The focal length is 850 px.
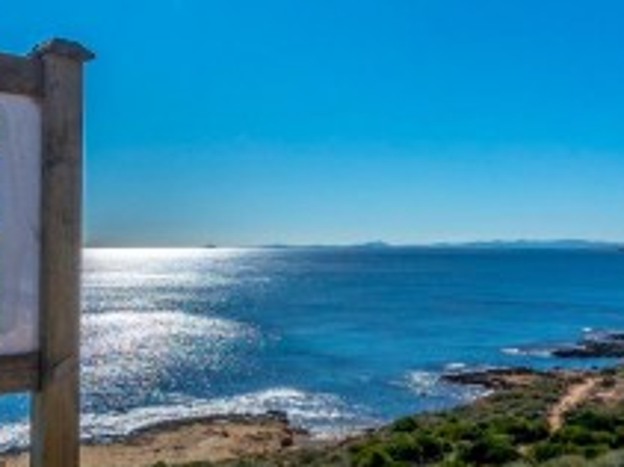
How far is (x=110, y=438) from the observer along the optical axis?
92.4ft

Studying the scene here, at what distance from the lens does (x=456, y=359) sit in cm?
4993

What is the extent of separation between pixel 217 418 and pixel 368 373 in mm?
14029

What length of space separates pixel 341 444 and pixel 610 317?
6026 cm

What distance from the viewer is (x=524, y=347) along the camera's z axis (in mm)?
56328

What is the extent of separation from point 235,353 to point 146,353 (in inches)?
221

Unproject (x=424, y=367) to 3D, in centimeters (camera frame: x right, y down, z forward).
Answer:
(597, 735, 4622)

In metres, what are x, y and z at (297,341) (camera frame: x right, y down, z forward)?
(-1.15, 7.60, 59.13)

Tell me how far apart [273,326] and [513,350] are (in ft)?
71.1

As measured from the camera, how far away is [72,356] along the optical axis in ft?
9.99

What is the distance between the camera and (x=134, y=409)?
34.3 meters

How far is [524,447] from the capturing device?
23.2 meters

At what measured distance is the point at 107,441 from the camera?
1092 inches

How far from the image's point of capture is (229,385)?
40559mm

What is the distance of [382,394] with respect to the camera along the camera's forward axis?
1499 inches

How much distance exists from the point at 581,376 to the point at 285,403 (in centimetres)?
1441

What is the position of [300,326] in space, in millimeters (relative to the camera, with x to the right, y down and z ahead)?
(-1108, 7735, 69652)

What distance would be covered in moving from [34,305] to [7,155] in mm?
536
